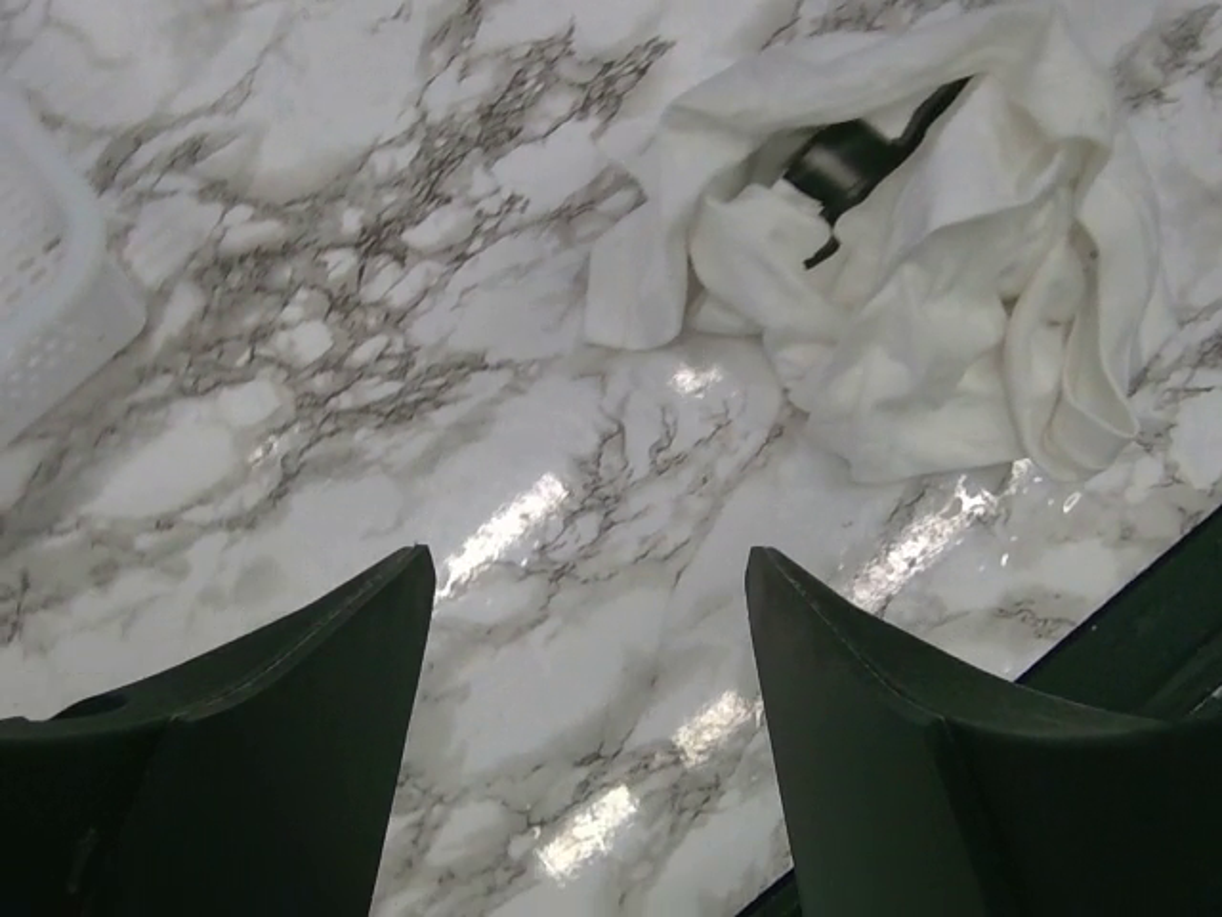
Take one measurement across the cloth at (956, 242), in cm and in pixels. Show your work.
Actual span ≈ 25.7 cm
Endpoints: (593, 246), (1158, 240)
Apparent span = √((1158 - 593)² + (246 - 240)²) = 565 px
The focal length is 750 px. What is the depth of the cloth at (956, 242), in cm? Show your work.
Depth = focal length · actual span / apparent span = 750 · 25.7 / 565 = 34.1 cm
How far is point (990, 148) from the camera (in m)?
0.28
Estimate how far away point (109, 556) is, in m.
0.38
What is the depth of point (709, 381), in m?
0.39
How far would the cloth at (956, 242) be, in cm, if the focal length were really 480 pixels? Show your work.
Depth = focal length · actual span / apparent span = 480 · 25.7 / 565 = 21.8 cm
